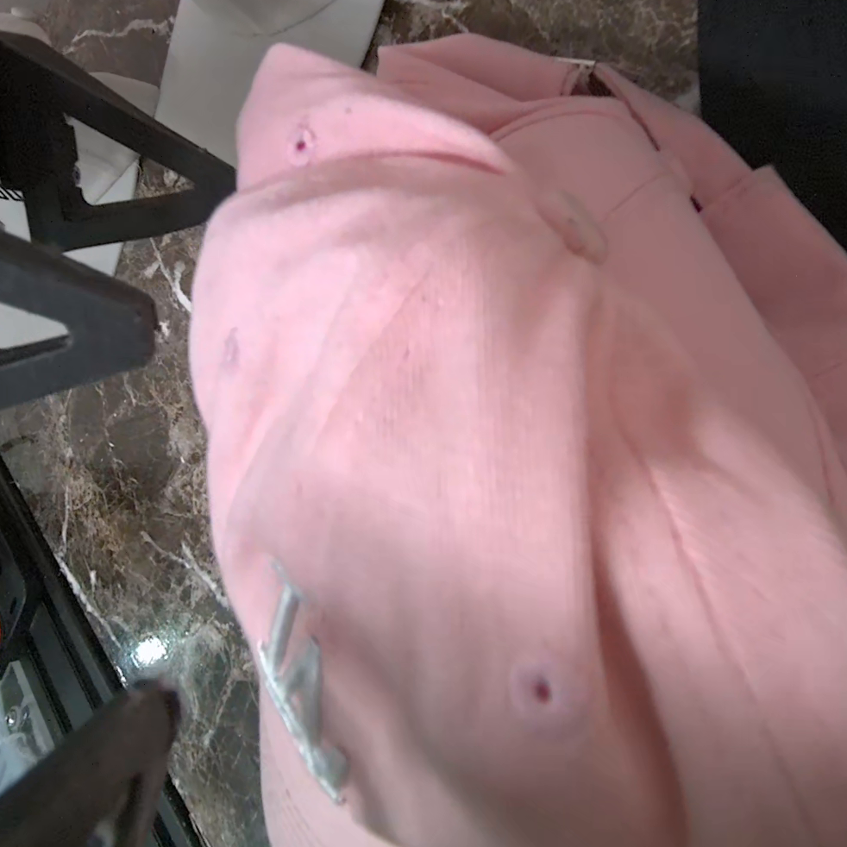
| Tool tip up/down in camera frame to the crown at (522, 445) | Up. |
